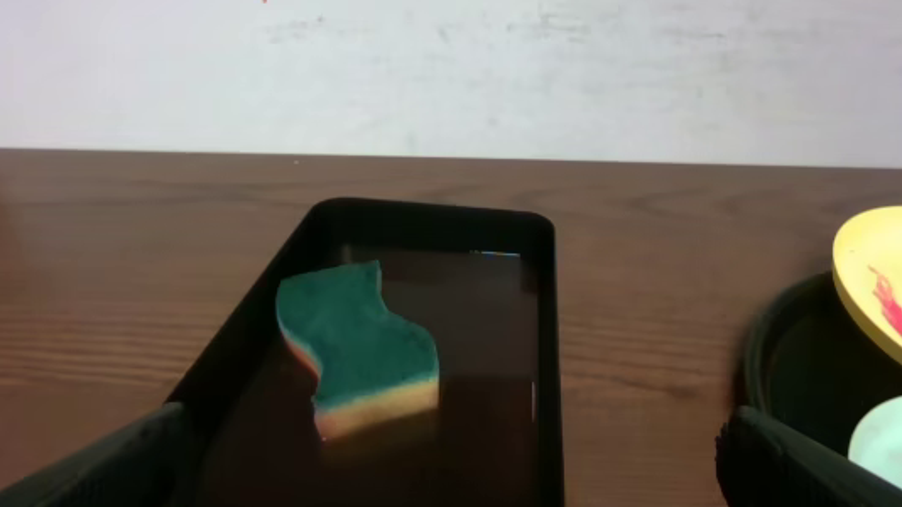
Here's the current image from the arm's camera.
<question>How much should the claw move across and up or down to aim at the wet-looking rectangular tray near (468, 487)? Tell me briefly.</question>
<answer>Move 0.2 in right and 6.1 in down.</answer>
<question>What forward advance puts the fingertips level with the wet-looking rectangular tray near (468, 487)? Tell me briefly.</question>
<answer>Around 4.6 in forward.</answer>
<question>Quick one: depth of the sponge? Tell me briefly.</question>
<answer>About 12.2 in.</answer>
<question>Would a move to the left bring the gripper in line with the sponge? Return a boolean.</question>
<answer>True</answer>
<question>Along the gripper's pointing direction, how far is the fingertip plane from the round tray near (821, 374)? Tell me briefly.</question>
<answer>7.7 in in the pointing direction.</answer>
<question>Sideways, where's the round tray near (821, 374) compared to the fingertips? Tell me briefly.</question>
<answer>8.8 in right, approximately.</answer>
